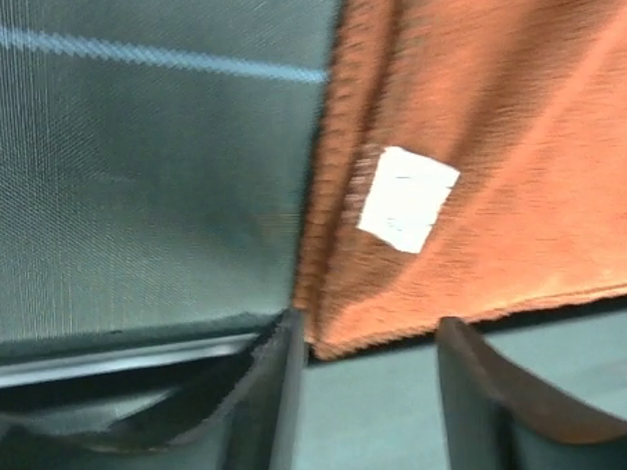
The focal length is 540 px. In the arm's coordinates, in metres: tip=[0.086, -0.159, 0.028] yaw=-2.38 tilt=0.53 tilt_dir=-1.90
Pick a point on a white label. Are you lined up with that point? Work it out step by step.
White label: at (413, 184)
Spot straight below the gripper: (339, 284)
Offset right in the image ≈ 0.024 m
Offset up in the image ≈ 0.028 m
Image right, in the arm's axes = (cos(yaw), sin(yaw)) = (cos(-2.38), sin(-2.38)) = (-0.724, -0.690)
Image up, in the arm's axes = (-sin(yaw), cos(yaw)) = (0.690, -0.724)
Move = offset right * image right + offset up * image up = 0.024 * (-0.724, -0.690) + 0.028 * (0.690, -0.724) = (0.002, -0.037) m
New position = tip + move = (0.086, -0.159) + (0.002, -0.037) = (0.088, -0.196) m
Length of the move = sqrt(0.002^2 + (-0.037)^2) = 0.037 m
Lined up (within 0.02 m)? 0.037 >= 0.02, so no
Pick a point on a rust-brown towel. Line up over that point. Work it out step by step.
Rust-brown towel: at (616, 80)
Spot straight below the gripper: (339, 284)
Offset right in the image ≈ 0.096 m
Offset up in the image ≈ 0.048 m
Image right, in the arm's axes = (cos(yaw), sin(yaw)) = (cos(-2.38), sin(-2.38)) = (-0.724, -0.690)
Image up, in the arm's axes = (-sin(yaw), cos(yaw)) = (0.690, -0.724)
Move = offset right * image right + offset up * image up = 0.096 * (-0.724, -0.690) + 0.048 * (0.690, -0.724) = (-0.036, -0.101) m
New position = tip + move = (0.086, -0.159) + (-0.036, -0.101) = (0.050, -0.260) m
Length of the move = sqrt((-0.036)^2 + (-0.101)^2) = 0.107 m
Lined up to begin with (within 0.02 m)? 0.107 >= 0.02, so no
